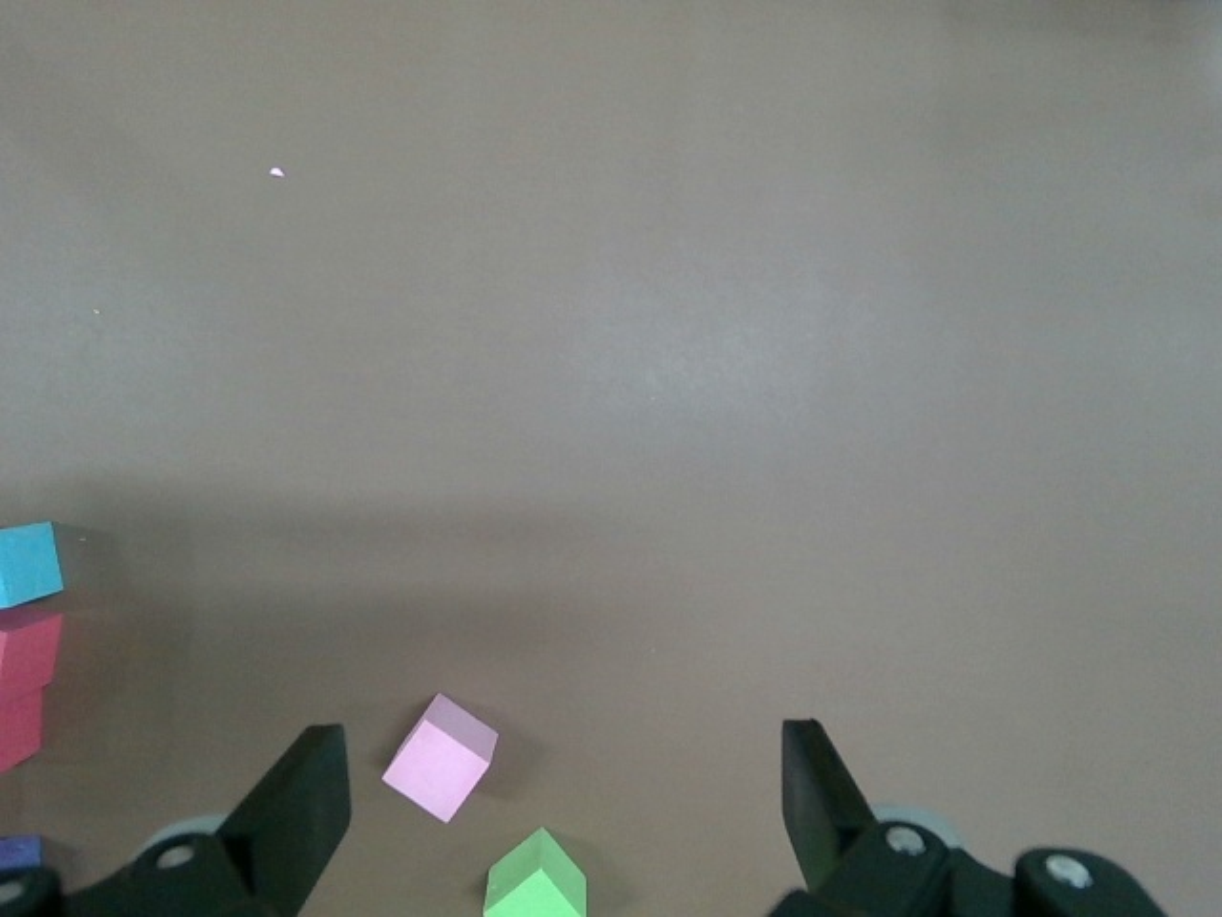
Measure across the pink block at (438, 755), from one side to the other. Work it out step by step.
Real span: about 6.4 cm
Edges: (408, 734), (476, 781)
Span in the image = sqrt((476 - 408)^2 + (781 - 734)^2) = 83 px
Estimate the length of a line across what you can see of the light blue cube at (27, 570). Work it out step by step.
Real span: about 5.7 cm
Edges: (20, 528), (32, 599)
Span in the image = sqrt((32 - 20)^2 + (599 - 528)^2) = 72 px
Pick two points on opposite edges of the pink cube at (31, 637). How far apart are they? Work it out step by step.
Real span: about 6.8 cm
Edges: (31, 606), (31, 690)
Span in the image = 690 - 606 = 84 px
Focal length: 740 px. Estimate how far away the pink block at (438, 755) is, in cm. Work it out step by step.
Depth = focal length * real span / span in the image = 740 * 6.4 / 83 = 57.1 cm
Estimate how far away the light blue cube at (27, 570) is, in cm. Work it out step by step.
Depth = focal length * real span / span in the image = 740 * 5.7 / 72 = 58.6 cm
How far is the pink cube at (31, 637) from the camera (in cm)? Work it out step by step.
Depth = focal length * real span / span in the image = 740 * 6.8 / 84 = 59.9 cm
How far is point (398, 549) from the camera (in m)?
0.618
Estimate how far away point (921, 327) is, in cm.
61.7
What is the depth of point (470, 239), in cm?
60.2
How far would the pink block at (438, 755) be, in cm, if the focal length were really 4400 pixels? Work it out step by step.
Depth = focal length * real span / span in the image = 4400 * 6.4 / 83 = 339.3 cm
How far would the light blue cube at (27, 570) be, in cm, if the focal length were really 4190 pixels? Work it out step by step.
Depth = focal length * real span / span in the image = 4190 * 5.7 / 72 = 331.7 cm
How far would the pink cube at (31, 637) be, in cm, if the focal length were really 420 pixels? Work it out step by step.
Depth = focal length * real span / span in the image = 420 * 6.8 / 84 = 34.0 cm
